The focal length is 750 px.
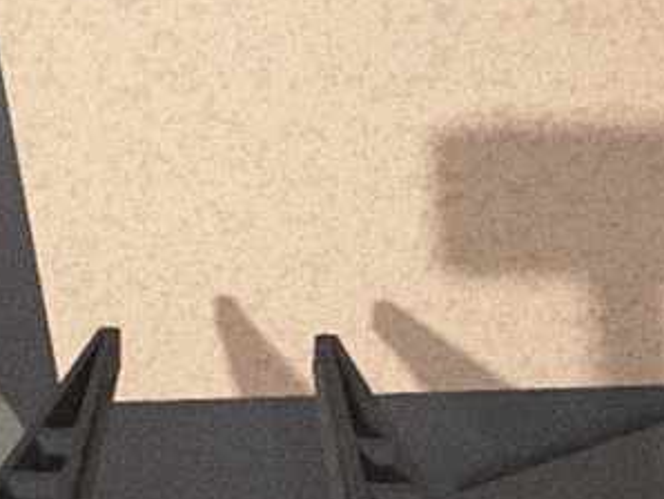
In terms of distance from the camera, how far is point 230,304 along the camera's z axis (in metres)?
0.187

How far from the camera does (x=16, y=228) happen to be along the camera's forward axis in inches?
7.61

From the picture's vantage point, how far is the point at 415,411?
239 millimetres

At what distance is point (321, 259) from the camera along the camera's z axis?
18.3cm

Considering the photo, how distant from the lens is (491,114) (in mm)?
171

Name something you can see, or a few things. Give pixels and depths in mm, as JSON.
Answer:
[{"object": "box", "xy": [460, 23], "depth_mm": 160}]

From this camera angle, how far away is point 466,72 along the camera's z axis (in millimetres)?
165
